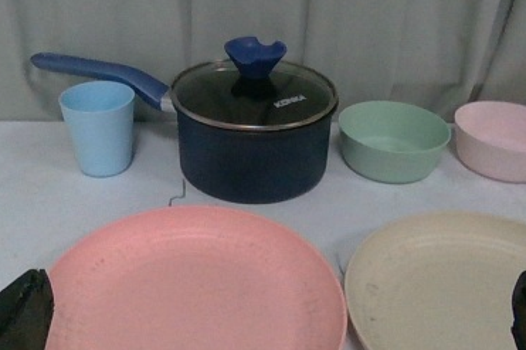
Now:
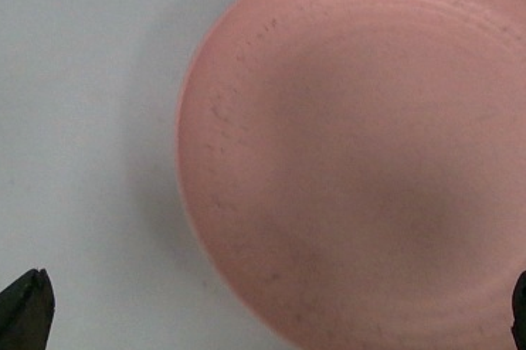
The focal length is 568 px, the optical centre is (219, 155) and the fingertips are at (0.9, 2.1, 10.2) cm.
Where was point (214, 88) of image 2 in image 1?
[60, 300]
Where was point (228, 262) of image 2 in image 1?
out of view
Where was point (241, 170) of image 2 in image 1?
[79, 347]
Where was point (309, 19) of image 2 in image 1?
[126, 256]
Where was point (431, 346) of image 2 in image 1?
out of view
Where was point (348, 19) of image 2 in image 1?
[151, 253]
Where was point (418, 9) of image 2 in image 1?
[196, 242]
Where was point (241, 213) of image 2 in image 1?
out of view
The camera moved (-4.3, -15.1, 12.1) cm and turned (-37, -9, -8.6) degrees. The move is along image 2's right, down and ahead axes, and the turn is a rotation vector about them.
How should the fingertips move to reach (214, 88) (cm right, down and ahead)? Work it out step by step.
In image 1: (60, 300)
Lens distortion: small
Corrected for the turn = (60, 300) rotated by (37, 9, 8.6) degrees = (158, -101)
Disparity in y = -101 − 88 = -189 px
Pixels from centre = -101 − 155 = -256 px
Depth = (focal length × move down − pixels from centre × move ahead) / disparity = (568 × (-15.1) − (-256) × 12.1) / (-189) = (-8576.8 − (-3097.6)) / (-189) = -5479.2 / (-189) = 29.0 cm
Right of the camera = (x − centre x) × depth / focal length = (214 − 219) × 29.0 / 568 = -0.3 cm
Down from the camera = (y − centre y) × depth / focal length = (88 − 155) × 29.0 / 568 = -3.4 cm
Offset = (right, down, depth) − fingertips = (-0.3, -3.4, 29.0) − (0.9, 2.1, 10.2) = (-1.2, -5.5, 18.8) cm
If I closed now, would that point be between the fingertips? no
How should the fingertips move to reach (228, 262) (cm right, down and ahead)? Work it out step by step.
In image 1: out of view, so can't triangulate
Depth ≈ 24.8 cm
Right of the camera = (x − centre x) × depth / focal length = (228 − 219) × 24.8 / 568 = 0.4 cm
Down from the camera = (y − centre y) × depth / focal length = (262 − 155) × 24.8 / 568 = 4.7 cm
Offset = (right, down, depth) − fingertips = (0.4, 4.7, 24.8) − (0.9, 2.1, 10.2) = (-0.5, 2.6, 14.6) cm
If I closed now, would that point be between the fingertips? no
